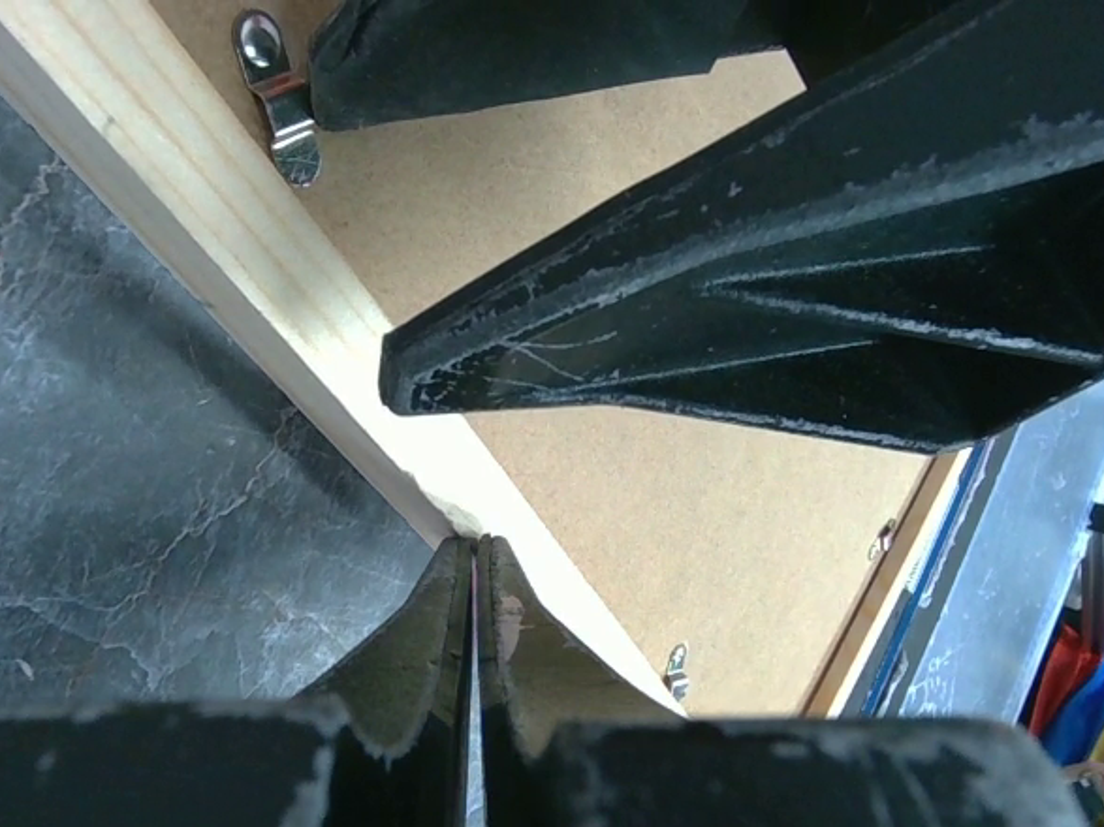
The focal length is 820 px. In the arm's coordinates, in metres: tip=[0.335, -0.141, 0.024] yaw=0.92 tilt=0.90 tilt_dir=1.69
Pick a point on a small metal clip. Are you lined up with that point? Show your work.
Small metal clip: pixel (279, 85)
Where the gripper would land if lowered straight down: (410, 526)
Error right in the image ≈ -0.028 m
Error up in the image ≈ 0.078 m
Image right, in the arm's axes = (cos(yaw), sin(yaw)) = (cos(0.92), sin(0.92)) = (0.606, 0.796)
Image up, in the arm's axes = (-sin(yaw), cos(yaw)) = (-0.796, 0.606)
Move = error right × image right + error up × image up = -0.028 × (0.606, 0.796) + 0.078 × (-0.796, 0.606) = (-0.079, 0.025) m
Goal = tip + move = (0.335, -0.141) + (-0.079, 0.025) = (0.256, -0.116) m
Length of the move = √((-0.079)² + 0.025²) = 0.083 m
Lined up (within 0.02 m)? 0.083 ≥ 0.02, so no
